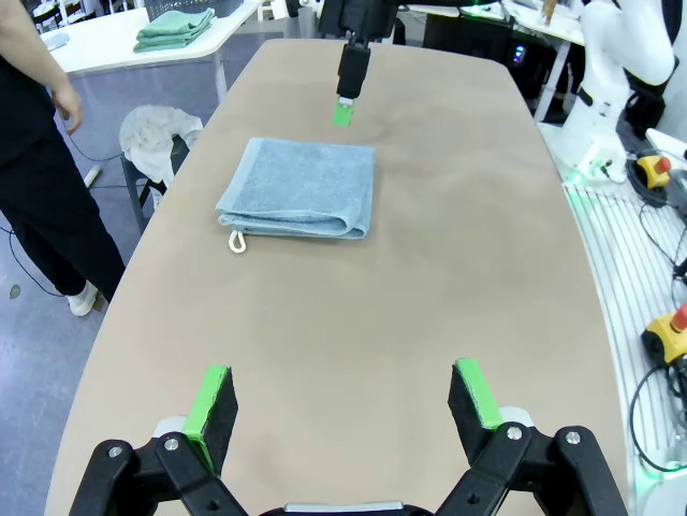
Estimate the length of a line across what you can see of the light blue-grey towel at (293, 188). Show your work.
Physical size ~ 19.8 cm
Opposite edges: (229, 184), (372, 195)
Apparent size = sqrt((372 - 229)**2 + (195 - 184)**2) = 143 px
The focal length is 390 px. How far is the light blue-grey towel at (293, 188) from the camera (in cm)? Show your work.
Distance from the camera = focal length * physical size / apparent size = 390 * 19.8 / 143 = 54.0 cm
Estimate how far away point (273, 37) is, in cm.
299.7
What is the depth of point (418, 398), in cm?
35.6
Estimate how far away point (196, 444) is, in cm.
9.2
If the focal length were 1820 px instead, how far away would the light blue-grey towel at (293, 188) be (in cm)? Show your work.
Distance from the camera = focal length * physical size / apparent size = 1820 * 19.8 / 143 = 252.0 cm
